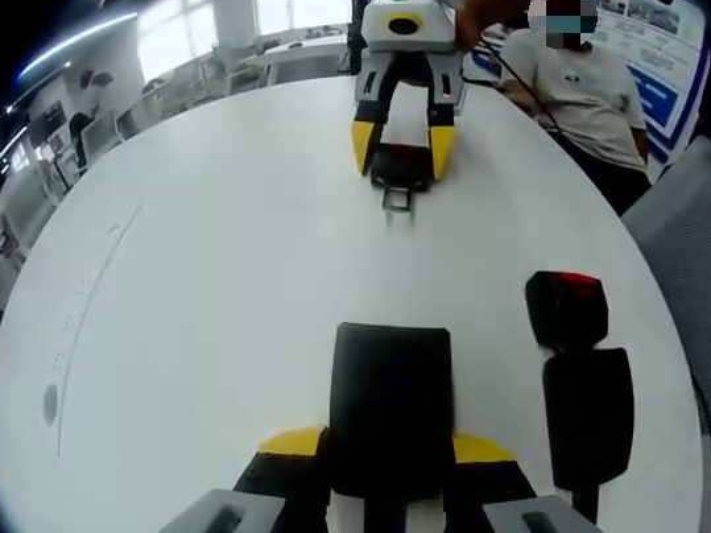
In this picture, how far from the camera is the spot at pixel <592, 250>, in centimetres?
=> 18.4 cm, roughly.
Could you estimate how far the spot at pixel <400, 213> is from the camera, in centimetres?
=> That's 21.0 cm.
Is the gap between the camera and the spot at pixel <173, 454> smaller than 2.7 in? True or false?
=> false
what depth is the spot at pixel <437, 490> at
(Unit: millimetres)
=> 75 mm from the camera.
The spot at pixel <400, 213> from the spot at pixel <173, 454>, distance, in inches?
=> 8.9 in
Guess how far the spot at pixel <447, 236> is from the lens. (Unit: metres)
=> Somewhere near 0.193 m.
